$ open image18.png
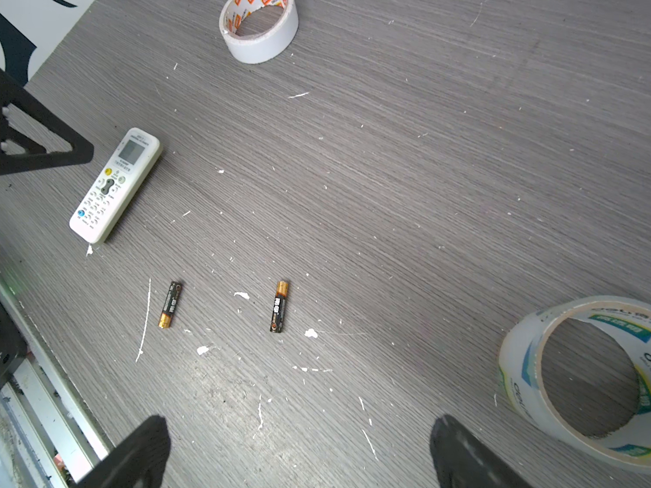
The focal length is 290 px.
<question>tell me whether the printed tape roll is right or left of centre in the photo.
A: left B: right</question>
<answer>B</answer>
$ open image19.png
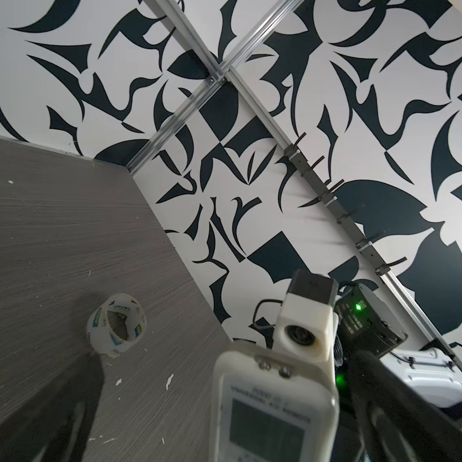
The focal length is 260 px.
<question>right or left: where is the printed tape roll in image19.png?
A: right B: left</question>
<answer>B</answer>
